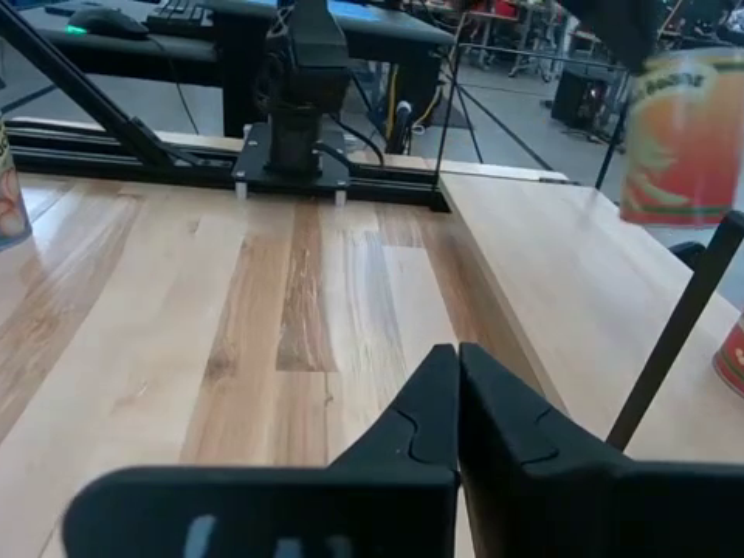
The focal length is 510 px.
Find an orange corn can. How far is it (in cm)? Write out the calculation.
Pixel: (692, 90)
Endpoints: (680, 224), (696, 49)
Size in the image = sqrt((696 - 680)^2 + (224 - 49)^2) = 176 px
Actual size: about 9.9 cm
Distance = focal length * actual size / size in the image = 510 * 9.9 / 176 = 28.7 cm
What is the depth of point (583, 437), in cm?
6.5
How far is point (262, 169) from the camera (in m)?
0.551
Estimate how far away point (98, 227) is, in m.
0.448
